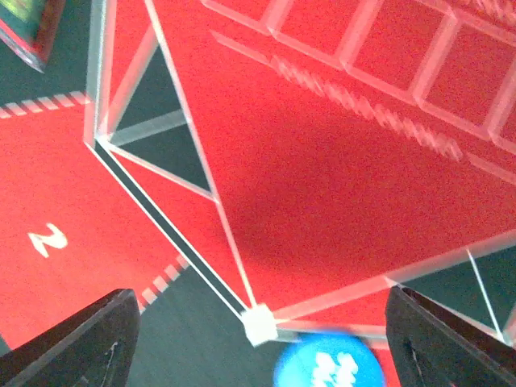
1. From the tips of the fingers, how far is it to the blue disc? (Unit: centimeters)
6 cm
